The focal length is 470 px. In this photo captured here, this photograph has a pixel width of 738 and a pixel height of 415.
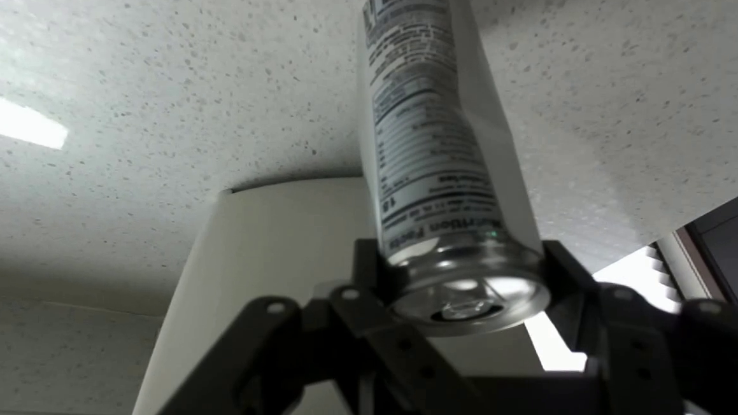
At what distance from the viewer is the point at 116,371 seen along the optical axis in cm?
45.6

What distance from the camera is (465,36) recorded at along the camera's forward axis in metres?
0.189

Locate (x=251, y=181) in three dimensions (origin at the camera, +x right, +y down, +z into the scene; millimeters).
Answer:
(-86, -19, 339)

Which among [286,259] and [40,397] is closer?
[286,259]

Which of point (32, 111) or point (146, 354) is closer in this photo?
point (32, 111)

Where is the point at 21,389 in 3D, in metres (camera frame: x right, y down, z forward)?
(-0.307, 0.161, 0.411)

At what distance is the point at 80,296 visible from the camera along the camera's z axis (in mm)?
456

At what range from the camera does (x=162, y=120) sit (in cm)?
28.8

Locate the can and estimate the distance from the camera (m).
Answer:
(432, 141), 0.153 m

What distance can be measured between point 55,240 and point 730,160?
0.533 meters

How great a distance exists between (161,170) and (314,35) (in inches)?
5.94

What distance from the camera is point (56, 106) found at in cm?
27.3

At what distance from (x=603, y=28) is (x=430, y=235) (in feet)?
0.641

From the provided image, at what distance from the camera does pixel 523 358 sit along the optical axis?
0.265m

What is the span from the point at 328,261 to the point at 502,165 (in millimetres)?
150

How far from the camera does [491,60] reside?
269 millimetres

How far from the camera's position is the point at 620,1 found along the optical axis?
244mm

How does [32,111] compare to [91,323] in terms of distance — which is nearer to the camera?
[32,111]
